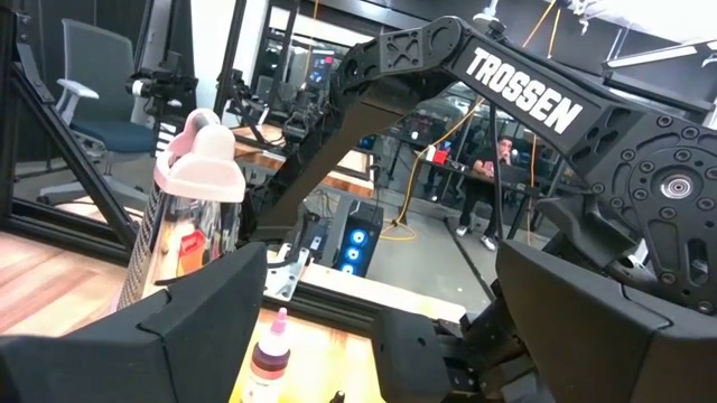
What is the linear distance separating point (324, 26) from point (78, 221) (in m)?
4.352

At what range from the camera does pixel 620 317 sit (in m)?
0.063

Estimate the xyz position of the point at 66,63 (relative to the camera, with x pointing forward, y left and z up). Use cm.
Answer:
(206.1, 167.2, 77.4)

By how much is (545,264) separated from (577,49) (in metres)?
4.686

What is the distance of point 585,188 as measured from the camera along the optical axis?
0.216 m

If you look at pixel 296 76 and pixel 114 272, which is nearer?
pixel 114 272

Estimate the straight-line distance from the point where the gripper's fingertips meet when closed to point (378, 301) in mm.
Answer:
531

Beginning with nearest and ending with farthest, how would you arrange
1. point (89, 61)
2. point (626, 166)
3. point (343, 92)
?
point (626, 166) → point (343, 92) → point (89, 61)

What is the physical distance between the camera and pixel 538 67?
23.3cm

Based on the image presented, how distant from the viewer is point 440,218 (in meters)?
4.650

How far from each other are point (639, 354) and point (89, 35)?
113.10 inches

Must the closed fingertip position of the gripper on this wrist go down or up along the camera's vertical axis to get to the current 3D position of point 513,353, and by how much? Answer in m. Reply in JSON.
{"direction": "down", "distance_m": 0.080}

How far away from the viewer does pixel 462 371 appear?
9.81 inches

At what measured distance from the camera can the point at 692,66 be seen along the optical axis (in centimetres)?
376.0

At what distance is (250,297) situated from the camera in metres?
0.092

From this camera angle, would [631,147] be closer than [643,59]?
Yes

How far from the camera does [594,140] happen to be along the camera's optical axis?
20.2cm

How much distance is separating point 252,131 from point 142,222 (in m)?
1.409

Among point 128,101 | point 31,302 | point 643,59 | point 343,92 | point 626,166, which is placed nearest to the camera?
point 626,166

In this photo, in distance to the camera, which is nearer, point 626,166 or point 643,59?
point 626,166

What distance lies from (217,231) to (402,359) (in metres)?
0.246

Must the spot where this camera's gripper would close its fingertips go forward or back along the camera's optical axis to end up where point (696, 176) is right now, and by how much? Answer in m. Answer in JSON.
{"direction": "forward", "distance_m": 0.056}

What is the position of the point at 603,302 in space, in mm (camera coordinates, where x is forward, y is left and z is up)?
(67, -46, -20)

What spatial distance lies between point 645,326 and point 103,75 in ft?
9.457

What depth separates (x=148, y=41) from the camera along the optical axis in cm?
337.2

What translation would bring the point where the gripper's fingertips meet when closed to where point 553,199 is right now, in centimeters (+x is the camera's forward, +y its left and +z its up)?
(11.5, -11.1, 1.7)

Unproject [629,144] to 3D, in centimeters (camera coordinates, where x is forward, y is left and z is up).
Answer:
(18.7, -14.1, 2.8)
